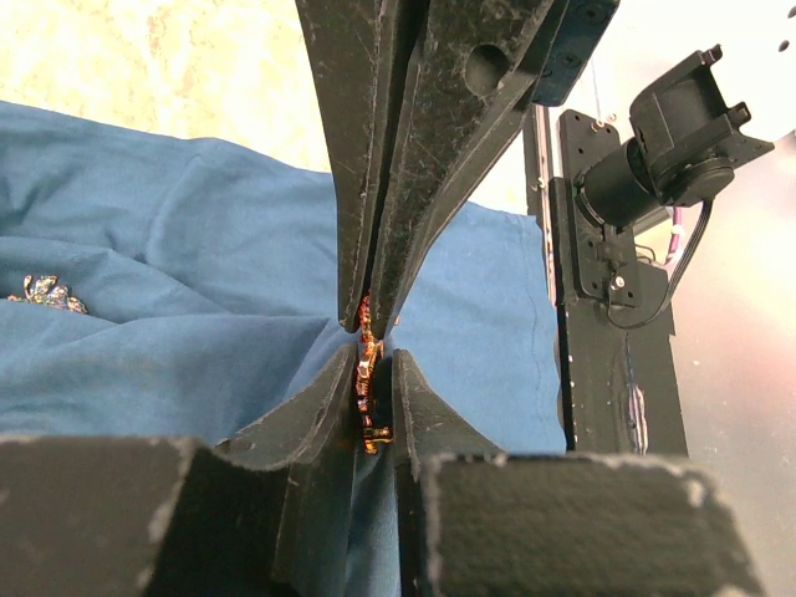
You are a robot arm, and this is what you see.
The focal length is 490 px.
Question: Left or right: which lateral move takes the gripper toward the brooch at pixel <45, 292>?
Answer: Left

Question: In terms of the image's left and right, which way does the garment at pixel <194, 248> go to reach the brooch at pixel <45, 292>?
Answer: Left

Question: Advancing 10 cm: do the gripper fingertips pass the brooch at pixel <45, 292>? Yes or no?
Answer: Yes

